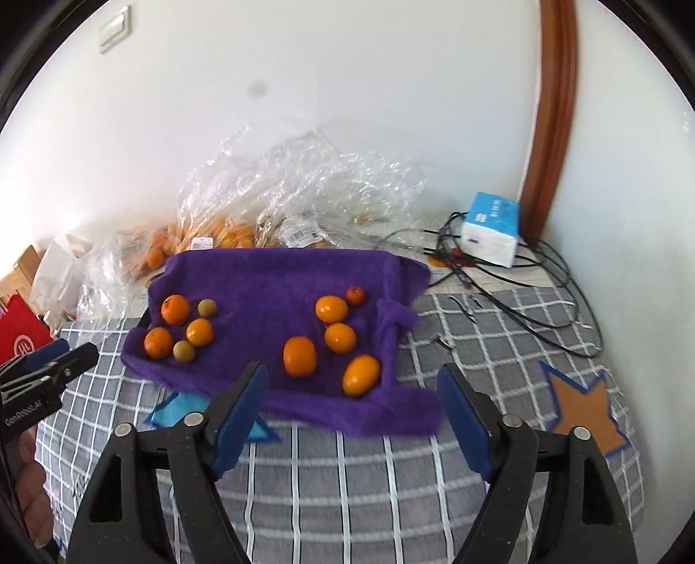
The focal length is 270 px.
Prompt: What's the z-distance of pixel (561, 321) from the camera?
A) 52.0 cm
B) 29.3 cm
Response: B

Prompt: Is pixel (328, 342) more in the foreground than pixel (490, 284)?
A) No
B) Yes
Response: B

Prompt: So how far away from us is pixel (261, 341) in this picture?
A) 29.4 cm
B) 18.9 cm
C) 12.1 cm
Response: A

